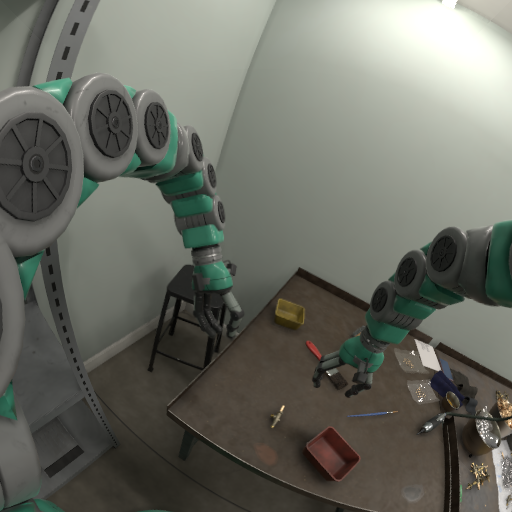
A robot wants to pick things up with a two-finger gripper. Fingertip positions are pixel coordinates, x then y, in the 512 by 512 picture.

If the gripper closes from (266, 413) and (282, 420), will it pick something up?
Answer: Yes

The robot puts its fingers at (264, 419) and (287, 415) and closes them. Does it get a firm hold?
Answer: Yes

